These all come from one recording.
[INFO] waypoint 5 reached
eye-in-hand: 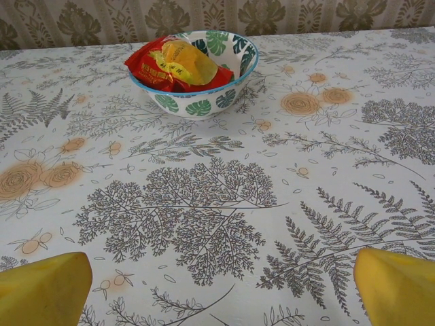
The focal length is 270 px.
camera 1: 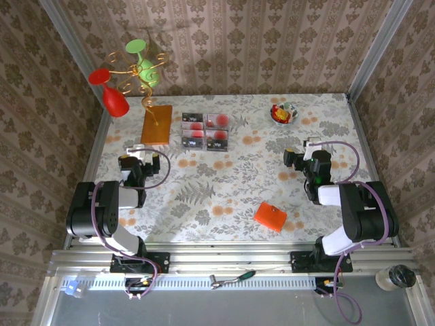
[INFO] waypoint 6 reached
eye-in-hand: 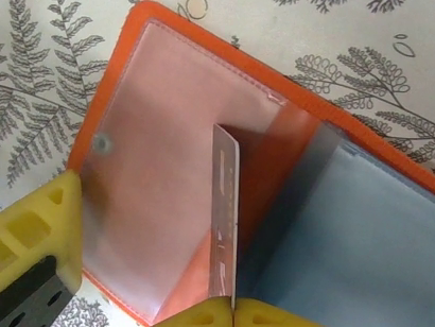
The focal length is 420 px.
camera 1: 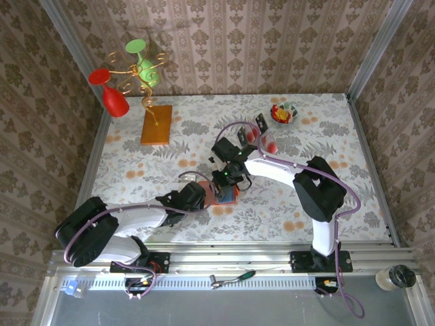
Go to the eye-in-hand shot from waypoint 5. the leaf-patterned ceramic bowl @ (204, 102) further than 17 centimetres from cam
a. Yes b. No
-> a.
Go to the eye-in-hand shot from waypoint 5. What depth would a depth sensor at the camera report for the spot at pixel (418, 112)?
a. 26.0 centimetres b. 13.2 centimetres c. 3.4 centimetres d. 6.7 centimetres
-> a.
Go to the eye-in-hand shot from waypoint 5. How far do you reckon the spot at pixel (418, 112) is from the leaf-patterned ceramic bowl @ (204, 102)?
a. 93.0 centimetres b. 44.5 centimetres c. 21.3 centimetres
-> c.
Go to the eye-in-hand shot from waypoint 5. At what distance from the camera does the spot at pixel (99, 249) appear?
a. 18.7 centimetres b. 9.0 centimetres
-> a.
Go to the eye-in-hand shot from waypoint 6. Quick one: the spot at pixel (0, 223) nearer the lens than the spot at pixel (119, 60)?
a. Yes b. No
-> a.
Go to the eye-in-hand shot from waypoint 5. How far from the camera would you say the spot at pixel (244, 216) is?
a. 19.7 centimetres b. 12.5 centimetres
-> a.
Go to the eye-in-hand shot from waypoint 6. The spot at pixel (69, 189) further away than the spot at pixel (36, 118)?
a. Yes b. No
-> b.
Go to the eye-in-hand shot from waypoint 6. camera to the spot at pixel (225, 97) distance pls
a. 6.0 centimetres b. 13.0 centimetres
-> b.
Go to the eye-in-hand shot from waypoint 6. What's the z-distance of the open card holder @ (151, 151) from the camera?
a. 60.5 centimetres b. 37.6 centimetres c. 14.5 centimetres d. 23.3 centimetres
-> c.
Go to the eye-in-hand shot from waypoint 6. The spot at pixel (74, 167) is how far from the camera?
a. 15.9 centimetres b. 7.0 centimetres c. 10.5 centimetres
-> a.
